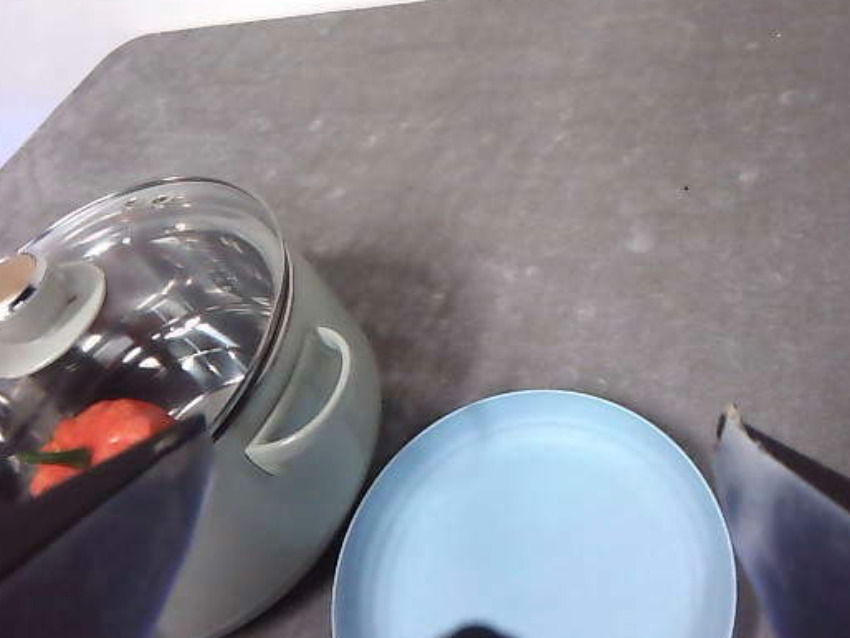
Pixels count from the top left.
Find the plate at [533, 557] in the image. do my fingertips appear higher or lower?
higher
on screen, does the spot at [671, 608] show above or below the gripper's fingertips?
below
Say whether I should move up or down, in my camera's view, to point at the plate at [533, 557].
down
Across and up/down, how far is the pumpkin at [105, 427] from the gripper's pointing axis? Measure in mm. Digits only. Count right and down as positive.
(-191, 140)
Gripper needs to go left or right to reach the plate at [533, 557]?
right
